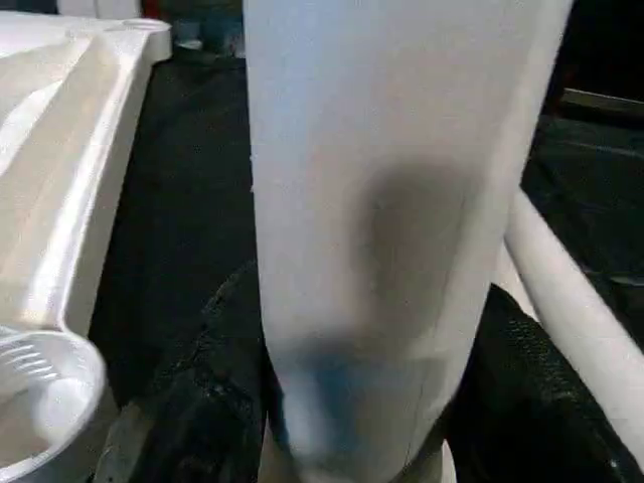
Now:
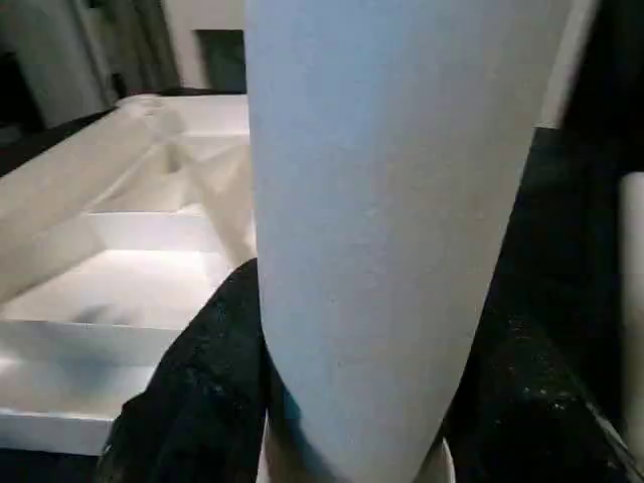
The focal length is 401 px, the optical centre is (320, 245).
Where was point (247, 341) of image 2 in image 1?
on the gripper
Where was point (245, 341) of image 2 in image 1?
on the gripper
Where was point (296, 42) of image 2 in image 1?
out of view
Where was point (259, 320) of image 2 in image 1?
on the gripper
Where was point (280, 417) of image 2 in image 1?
on the gripper
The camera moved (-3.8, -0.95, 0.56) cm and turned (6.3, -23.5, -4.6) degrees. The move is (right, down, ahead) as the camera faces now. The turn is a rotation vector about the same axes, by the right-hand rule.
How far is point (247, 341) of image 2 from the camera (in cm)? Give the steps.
In image 1: it moves with the camera, so can't triangulate
Estimated depth ≈ 6.9 cm
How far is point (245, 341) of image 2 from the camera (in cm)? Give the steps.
In image 1: it moves with the camera, so can't triangulate
Estimated depth ≈ 6.8 cm
